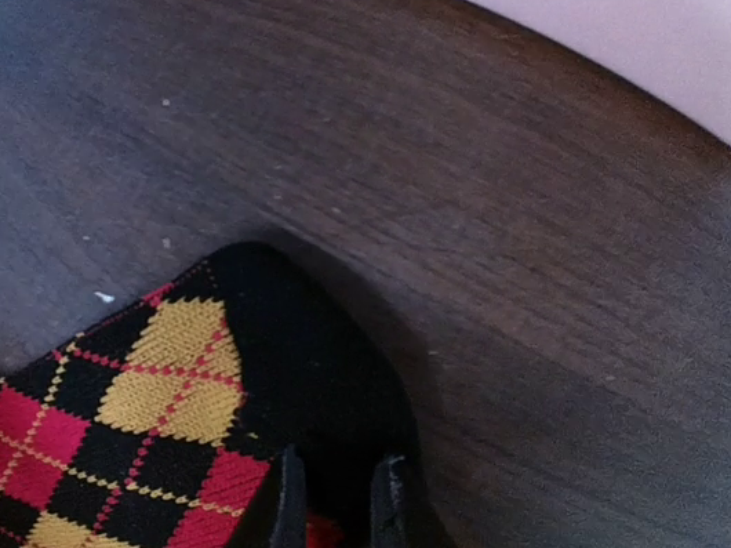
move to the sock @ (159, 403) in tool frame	0.04 m left; 0.00 m up; 0.01 m forward
